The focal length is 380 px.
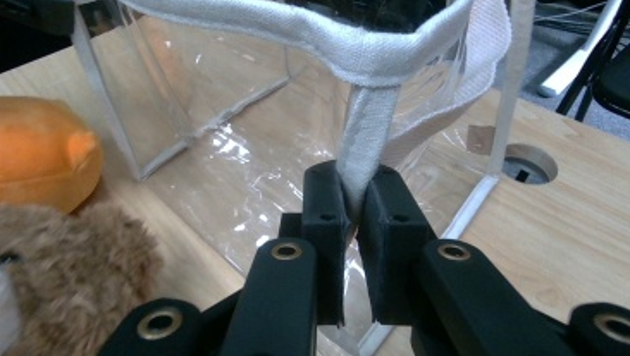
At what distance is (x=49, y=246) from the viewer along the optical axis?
17.8cm

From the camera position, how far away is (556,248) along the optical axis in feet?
0.874

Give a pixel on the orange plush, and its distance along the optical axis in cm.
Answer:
(16, 164), 24.2 cm

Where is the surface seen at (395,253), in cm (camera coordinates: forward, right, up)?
(7.7, 1.6, -1.6)

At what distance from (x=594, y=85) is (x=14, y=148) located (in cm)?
86.1

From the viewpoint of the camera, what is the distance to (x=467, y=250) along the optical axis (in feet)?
0.238

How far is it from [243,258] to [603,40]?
82.1cm

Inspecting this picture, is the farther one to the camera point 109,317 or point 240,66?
point 240,66

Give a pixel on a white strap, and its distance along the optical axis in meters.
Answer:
(369, 126), 0.090 meters

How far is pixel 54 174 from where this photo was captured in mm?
257

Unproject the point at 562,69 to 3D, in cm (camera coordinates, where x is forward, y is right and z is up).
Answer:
(140.2, 92.7, 40.7)

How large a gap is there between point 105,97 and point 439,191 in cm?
26.3

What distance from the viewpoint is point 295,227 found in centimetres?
8.9

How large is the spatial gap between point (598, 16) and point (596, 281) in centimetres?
178.9

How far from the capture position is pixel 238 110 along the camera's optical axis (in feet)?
1.273

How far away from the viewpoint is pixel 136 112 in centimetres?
32.9

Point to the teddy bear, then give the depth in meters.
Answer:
[42,281], 0.168 meters

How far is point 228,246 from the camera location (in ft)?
0.928

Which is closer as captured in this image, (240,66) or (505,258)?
(505,258)

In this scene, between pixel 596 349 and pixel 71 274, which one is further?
pixel 71 274
